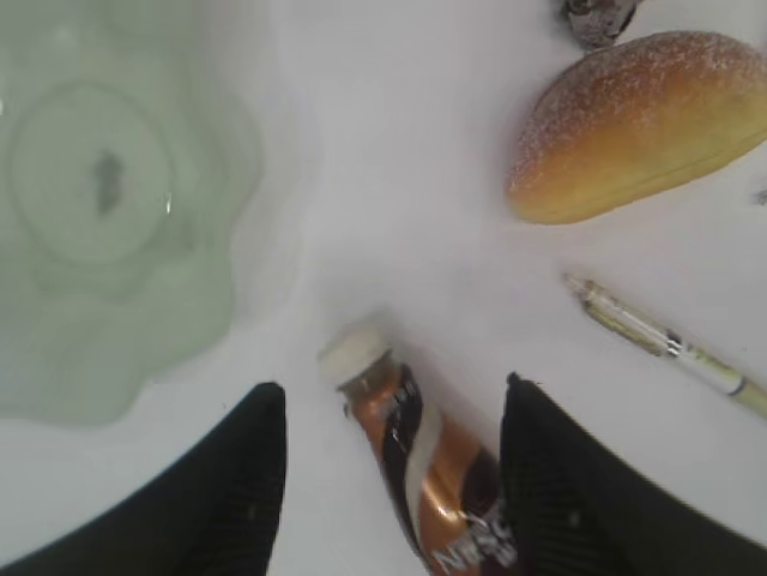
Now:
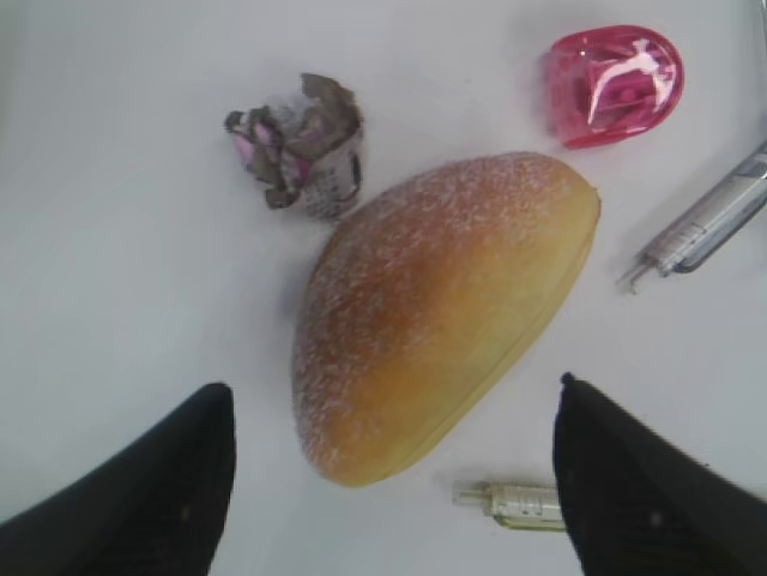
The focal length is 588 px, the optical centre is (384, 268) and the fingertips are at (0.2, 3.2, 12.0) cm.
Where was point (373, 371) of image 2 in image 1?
[605, 126]
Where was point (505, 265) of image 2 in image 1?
[720, 104]
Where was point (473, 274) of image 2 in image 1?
[700, 97]
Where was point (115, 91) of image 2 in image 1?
out of view
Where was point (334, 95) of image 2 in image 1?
out of view
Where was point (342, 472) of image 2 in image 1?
[533, 193]
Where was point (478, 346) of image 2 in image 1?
[674, 148]
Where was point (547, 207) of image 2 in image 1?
[763, 86]
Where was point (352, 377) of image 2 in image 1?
[590, 124]
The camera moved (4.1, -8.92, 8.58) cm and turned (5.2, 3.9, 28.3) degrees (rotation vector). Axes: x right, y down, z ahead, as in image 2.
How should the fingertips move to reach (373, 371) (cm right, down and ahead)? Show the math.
Match in image 1: (605, 126)
Lens distortion: small
Corrected for the turn = (605, 126) rotated by (-5.2, -3.9, -28.3) degrees = (481, 107)
Shift in y = 107 - 371 = -264 px
Pixels from centre = 107 - 268 = -161 px
Depth = (focal length * move down - pixels from centre * move ahead) / shift = (588 * (-8.92) - (-161) * 8.58) / (-264) = (-5244.96 - (-1381.38)) / (-264) = -3863.58 / (-264) = 14.6 cm
Right of the camera = (x - centre x) * depth / focal length = (373 - 384) * 14.6 / 588 = -0.3 cm
Down from the camera = (y - centre y) * depth / focal length = (371 - 268) * 14.6 / 588 = 2.6 cm
Offset = (right, down, depth) - fingertips = (-0.3, 2.6, 14.6) - (0.2, 3.2, 12.0) = (-0.5, -0.6, 2.6) cm
Between the fingers? no
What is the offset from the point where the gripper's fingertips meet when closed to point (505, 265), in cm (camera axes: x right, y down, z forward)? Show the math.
Match in image 1: (720, 104)
Lens distortion: small
Corrected for the turn = (720, 104) rotated by (-5.2, -3.9, -28.3) degrees = (564, 41)
Shift in y = 41 - 265 = -224 px
Pixels from centre = 41 - 268 = -227 px
Depth = (focal length * move down - pixels from centre * move ahead) / shift = (588 * (-8.92) - (-227) * 8.58) / (-224) = (-5244.96 - (-1947.66)) / (-224) = -3297.3 / (-224) = 14.7 cm
Right of the camera = (x - centre x) * depth / focal length = (505 - 384) * 14.7 / 588 = 3.0 cm
Down from the camera = (y - centre y) * depth / focal length = (265 - 268) * 14.7 / 588 = -0.1 cm
Offset = (right, down, depth) - fingertips = (3.0, -0.1, 14.7) - (0.2, 3.2, 12.0) = (2.8, -3.3, 2.7) cm
Between the fingers? no
